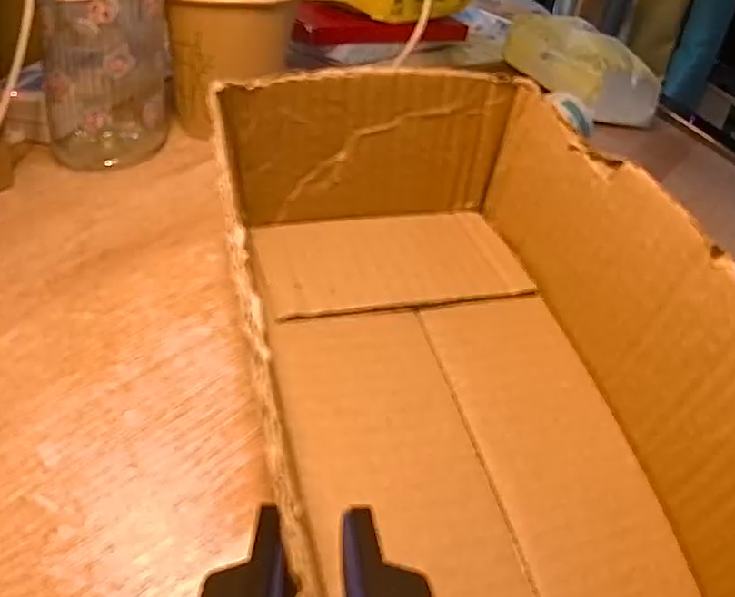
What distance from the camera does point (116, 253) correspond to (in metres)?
0.20

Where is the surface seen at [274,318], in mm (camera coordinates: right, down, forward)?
(-31, 7, 183)

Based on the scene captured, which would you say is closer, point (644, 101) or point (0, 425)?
point (0, 425)

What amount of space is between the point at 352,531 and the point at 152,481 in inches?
2.31

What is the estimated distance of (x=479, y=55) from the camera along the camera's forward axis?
475 mm

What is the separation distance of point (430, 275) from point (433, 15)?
33.8 cm

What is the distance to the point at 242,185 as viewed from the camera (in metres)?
0.21

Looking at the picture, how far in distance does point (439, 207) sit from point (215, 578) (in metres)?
0.19

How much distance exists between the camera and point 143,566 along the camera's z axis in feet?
0.37

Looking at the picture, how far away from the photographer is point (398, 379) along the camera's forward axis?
0.17 metres

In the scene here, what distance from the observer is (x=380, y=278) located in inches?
8.07

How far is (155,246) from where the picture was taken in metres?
0.21

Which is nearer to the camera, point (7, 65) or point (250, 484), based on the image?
point (250, 484)

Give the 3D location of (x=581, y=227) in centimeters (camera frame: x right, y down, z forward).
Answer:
(7.7, -2.7, 18.9)

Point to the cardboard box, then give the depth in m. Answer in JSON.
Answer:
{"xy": [720, 382], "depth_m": 0.133}

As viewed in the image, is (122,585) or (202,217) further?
(202,217)

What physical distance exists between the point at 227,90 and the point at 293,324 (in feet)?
0.28

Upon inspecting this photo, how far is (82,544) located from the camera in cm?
11.4
